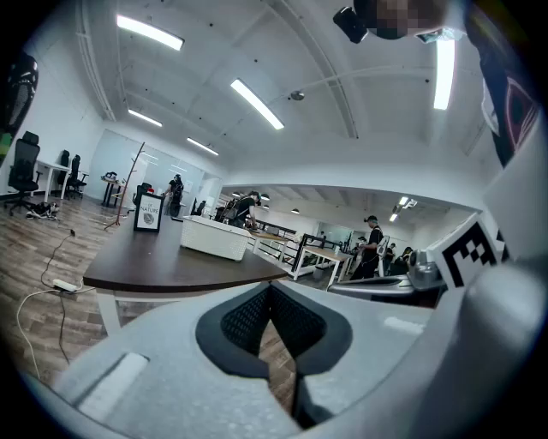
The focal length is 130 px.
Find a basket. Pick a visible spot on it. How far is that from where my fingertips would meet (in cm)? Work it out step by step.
Where the fingertips would meet: pixel (279, 276), depth ≈ 11.0 cm
Basket: pixel (214, 238), depth ≈ 59.9 cm
Ahead = object depth - fingertip depth = 59.9 - 11.0 = 48.9 cm
Right of the fingertips ≈ -28.3 cm
Down from the fingertips ≈ 5.2 cm
Distance = √(ahead² + right² + down²) = √(48.9² + (-28.3)² + 5.2²) = 56.7 cm
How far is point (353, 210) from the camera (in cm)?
456.8
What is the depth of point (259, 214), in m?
5.680
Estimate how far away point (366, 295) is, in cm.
10.1
